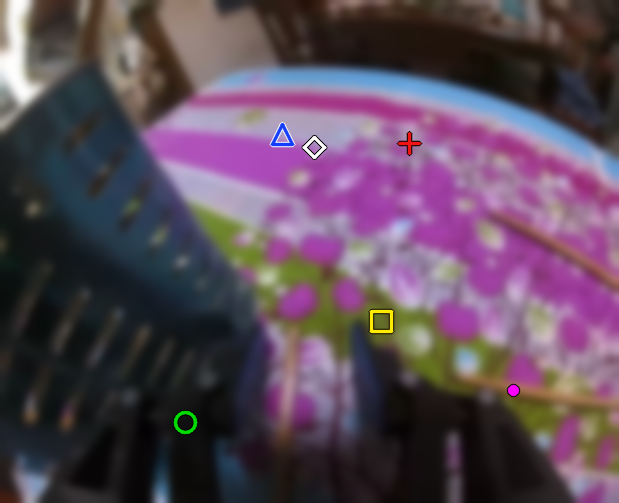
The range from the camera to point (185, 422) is 5.4 centimeters.
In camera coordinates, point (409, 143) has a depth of 19.3 centimeters.
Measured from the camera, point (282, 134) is 23.8 centimeters away.
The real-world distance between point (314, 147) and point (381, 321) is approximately 15.2 centimeters.
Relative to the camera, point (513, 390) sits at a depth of 8.5 centimeters.
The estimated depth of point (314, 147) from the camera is 21.3 centimeters.
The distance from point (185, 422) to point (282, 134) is 24.1 centimeters.
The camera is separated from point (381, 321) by 12.3 centimeters.
